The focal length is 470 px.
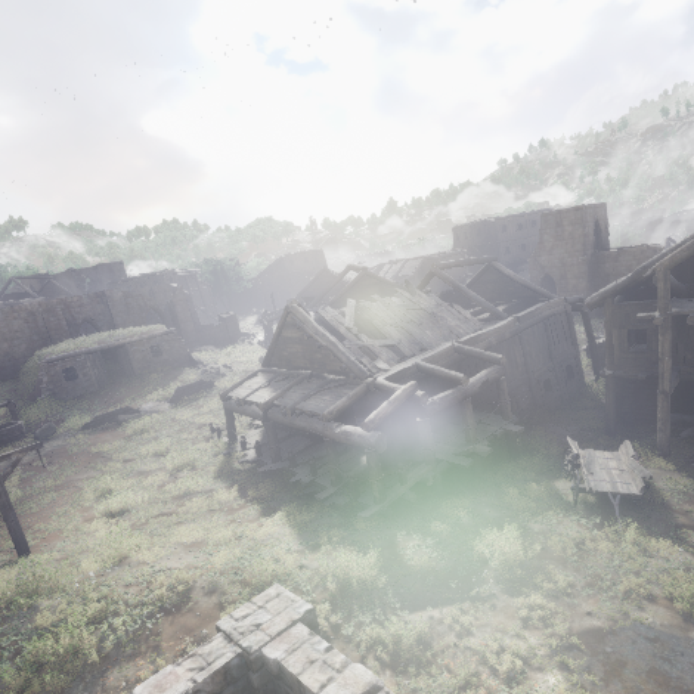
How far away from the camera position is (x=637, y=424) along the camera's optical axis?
20.9 metres

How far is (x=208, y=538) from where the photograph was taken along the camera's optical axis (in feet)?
49.4

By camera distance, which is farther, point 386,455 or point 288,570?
point 386,455

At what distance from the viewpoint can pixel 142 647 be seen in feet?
35.3

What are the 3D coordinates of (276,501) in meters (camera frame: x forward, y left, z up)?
(17.71, 2.51, -5.76)

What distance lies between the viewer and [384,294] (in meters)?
36.7

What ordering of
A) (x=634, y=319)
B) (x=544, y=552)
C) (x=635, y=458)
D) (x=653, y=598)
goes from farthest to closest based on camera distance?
1. (x=634, y=319)
2. (x=635, y=458)
3. (x=544, y=552)
4. (x=653, y=598)

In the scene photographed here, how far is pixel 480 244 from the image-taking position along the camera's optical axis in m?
59.7

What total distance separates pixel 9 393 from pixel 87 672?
2878 centimetres

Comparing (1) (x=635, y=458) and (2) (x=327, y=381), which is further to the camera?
(2) (x=327, y=381)

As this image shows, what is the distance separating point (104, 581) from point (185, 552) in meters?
2.11

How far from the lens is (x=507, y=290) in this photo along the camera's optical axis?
28.0 metres

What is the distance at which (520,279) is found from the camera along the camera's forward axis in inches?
1062

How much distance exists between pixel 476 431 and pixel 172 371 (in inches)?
979

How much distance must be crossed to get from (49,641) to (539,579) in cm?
1109

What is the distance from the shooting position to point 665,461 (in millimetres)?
16008

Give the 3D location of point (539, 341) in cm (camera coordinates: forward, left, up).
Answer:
(2382, -1016, 25)

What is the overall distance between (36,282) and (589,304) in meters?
89.2

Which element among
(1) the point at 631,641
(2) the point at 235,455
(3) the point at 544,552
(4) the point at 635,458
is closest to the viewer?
(1) the point at 631,641

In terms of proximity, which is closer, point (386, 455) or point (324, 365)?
point (386, 455)

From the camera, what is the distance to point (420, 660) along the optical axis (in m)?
9.64

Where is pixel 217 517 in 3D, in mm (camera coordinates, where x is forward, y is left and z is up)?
(17090, 4472, -6068)

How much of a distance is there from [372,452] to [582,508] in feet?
22.4
